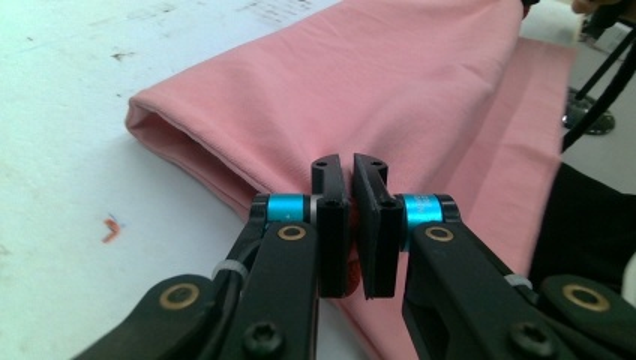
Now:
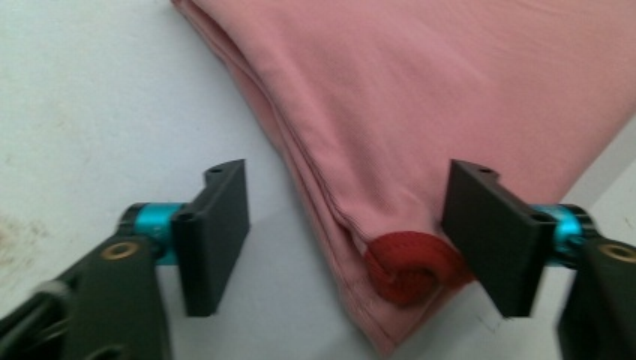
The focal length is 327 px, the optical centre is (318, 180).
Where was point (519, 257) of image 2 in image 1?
on the gripper
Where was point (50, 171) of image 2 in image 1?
[2, 209]
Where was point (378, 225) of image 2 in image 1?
hidden
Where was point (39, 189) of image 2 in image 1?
out of view
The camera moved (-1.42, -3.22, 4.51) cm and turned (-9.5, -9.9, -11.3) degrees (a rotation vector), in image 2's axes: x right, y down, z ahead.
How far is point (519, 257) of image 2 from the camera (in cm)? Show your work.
In image 1: it moves with the camera, so can't triangulate
Depth by eye ≈ 6.7 cm
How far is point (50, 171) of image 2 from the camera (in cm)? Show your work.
In image 1: (2, 209)
Lens distortion: small
Corrected for the turn = (2, 209) rotated by (9.5, 9.9, 11.3) degrees = (98, 105)
Disparity in y = 105 − 171 = -66 px
Pixels from centre = 105 − 180 = -75 px
Depth = (focal length × move down − pixels from centre × move ahead) ÷ disparity = (327 × (-3.22) − (-75) × 4.51) ÷ (-66) = (-1052.94 − (-338.25)) ÷ (-66) = -714.69 ÷ (-66) = 10.8 cm
